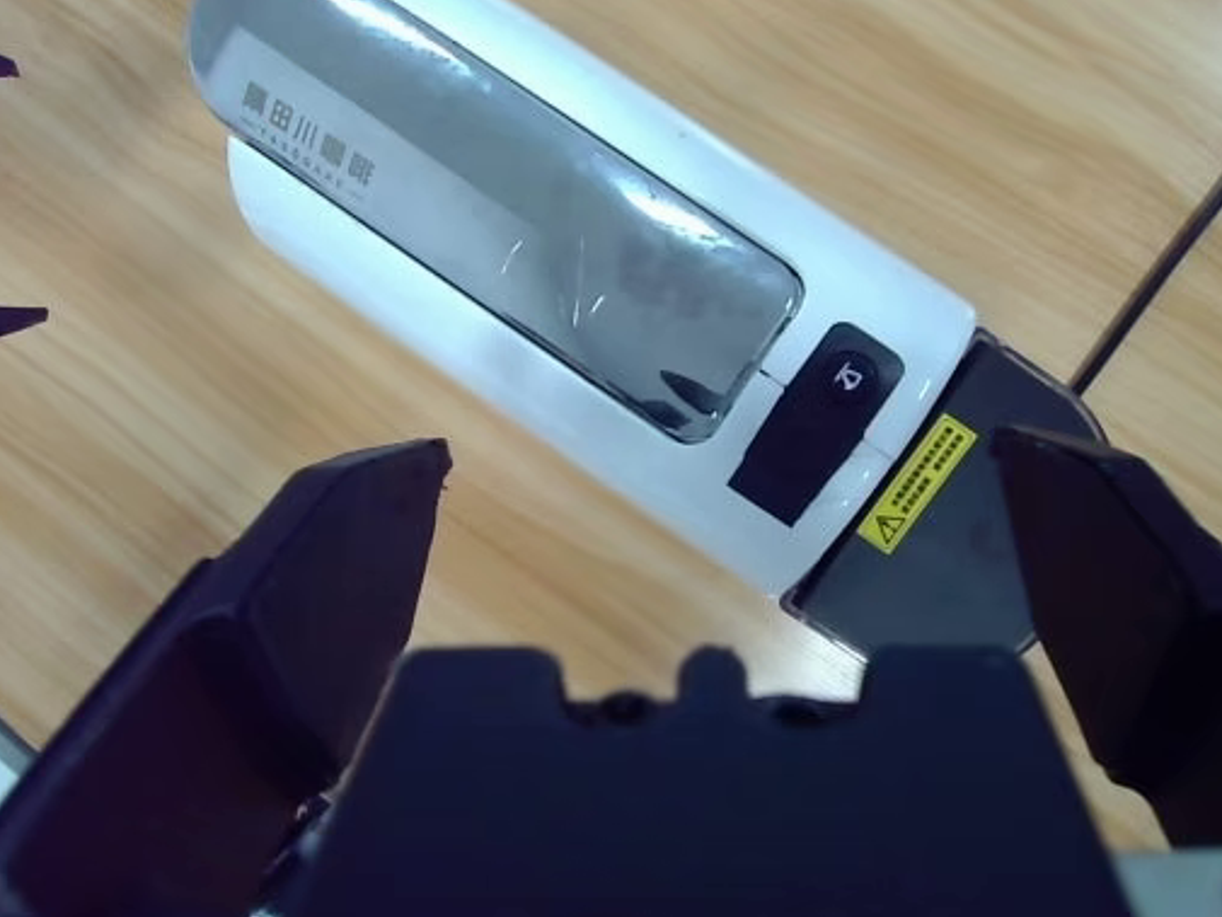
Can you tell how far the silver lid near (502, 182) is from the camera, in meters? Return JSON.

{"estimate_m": 0.173}

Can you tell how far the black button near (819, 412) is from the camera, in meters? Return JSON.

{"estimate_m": 0.167}

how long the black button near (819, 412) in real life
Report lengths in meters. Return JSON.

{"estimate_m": 0.047}

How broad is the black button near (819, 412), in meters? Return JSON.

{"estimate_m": 0.020}

